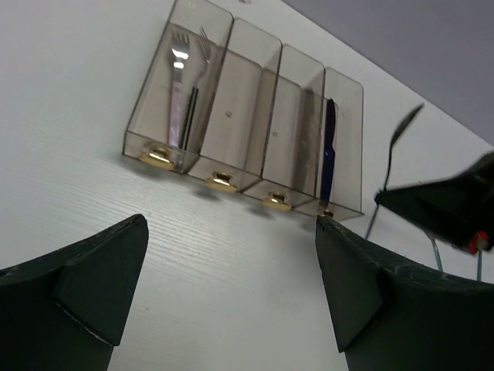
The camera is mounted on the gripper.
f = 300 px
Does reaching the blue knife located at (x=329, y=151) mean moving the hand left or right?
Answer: Pretty sure it's right.
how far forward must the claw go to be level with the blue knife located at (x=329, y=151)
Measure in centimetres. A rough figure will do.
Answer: The blue knife located at (x=329, y=151): 28 centimetres.
